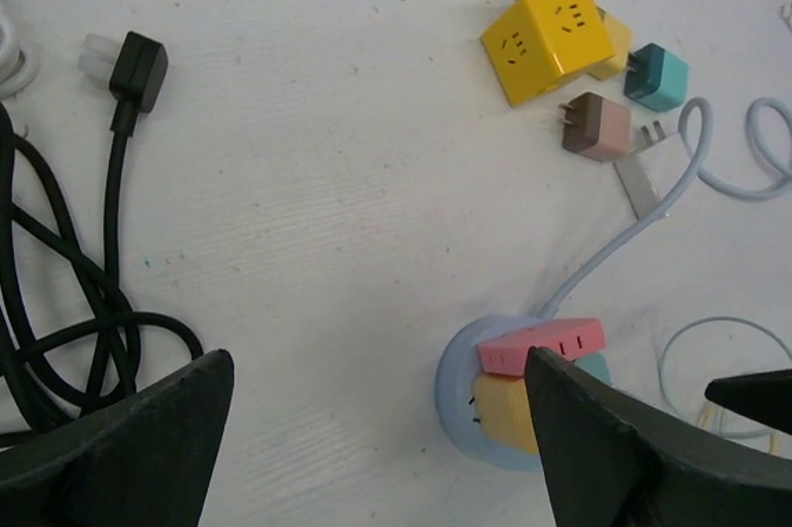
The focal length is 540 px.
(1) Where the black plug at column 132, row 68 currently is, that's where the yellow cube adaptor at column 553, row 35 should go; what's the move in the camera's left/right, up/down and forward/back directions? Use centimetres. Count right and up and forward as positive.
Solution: -23.7, -5.0, -7.7
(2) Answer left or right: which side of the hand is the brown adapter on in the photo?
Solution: right
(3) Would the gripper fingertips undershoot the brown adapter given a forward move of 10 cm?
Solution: yep
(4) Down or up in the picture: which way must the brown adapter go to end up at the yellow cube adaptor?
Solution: up
